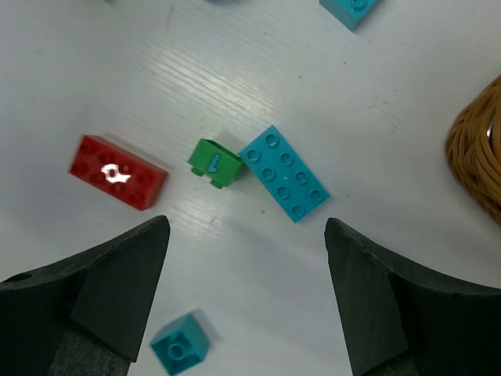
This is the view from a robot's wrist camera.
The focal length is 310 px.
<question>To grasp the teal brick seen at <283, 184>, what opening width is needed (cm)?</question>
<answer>around 3.0 cm</answer>
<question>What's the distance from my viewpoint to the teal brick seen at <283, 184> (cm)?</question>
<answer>around 21.1 cm</answer>
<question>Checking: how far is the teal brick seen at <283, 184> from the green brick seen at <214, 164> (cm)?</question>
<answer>around 4.9 cm</answer>
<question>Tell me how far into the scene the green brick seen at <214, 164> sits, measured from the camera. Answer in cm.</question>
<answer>around 20.1 cm</answer>
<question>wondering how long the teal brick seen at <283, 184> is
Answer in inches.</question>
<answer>around 2.5 in</answer>
